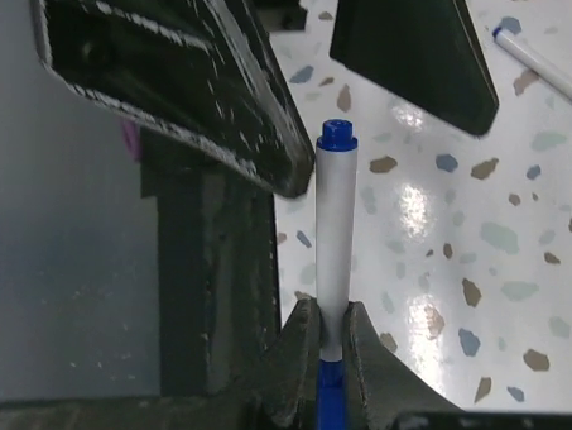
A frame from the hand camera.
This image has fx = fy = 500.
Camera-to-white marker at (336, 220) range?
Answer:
roughly 0.122 meters
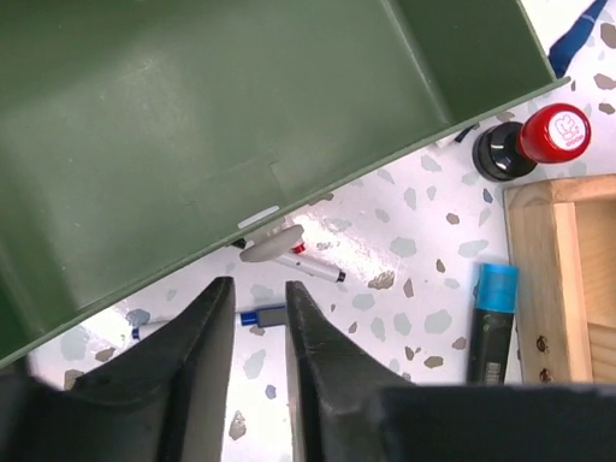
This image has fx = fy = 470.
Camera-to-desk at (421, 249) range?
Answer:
roughly 0.340 meters
